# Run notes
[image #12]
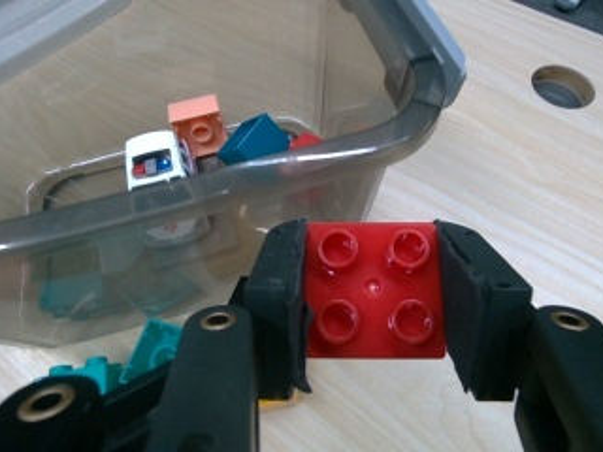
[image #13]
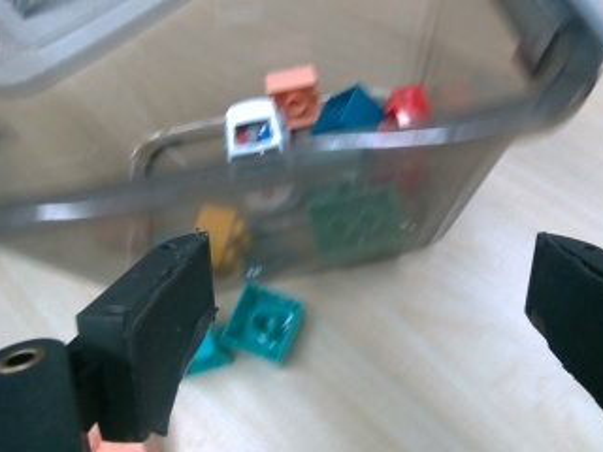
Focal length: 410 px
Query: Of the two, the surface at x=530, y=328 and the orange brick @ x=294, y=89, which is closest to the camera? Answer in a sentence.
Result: Of the two, the surface at x=530, y=328 and the orange brick @ x=294, y=89, the one nearest the camera is the surface at x=530, y=328.
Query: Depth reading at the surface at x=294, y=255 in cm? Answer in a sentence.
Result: The surface at x=294, y=255 lies at roughly 20.3 centimeters from the camera.
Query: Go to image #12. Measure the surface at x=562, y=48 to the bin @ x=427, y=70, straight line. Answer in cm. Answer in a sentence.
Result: The 3D distance between the surface at x=562, y=48 and the bin @ x=427, y=70 comes to 28.4 centimeters.
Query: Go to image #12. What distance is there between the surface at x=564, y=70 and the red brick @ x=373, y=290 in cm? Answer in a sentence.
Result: The direct distance between the surface at x=564, y=70 and the red brick @ x=373, y=290 works out to 33.9 centimeters.
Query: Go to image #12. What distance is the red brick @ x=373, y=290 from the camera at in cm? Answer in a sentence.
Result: In camera coordinates, the red brick @ x=373, y=290 has a depth of 9.4 centimeters.
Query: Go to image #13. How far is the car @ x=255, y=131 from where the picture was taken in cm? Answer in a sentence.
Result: The distance from the camera to the car @ x=255, y=131 is 23.1 centimeters.
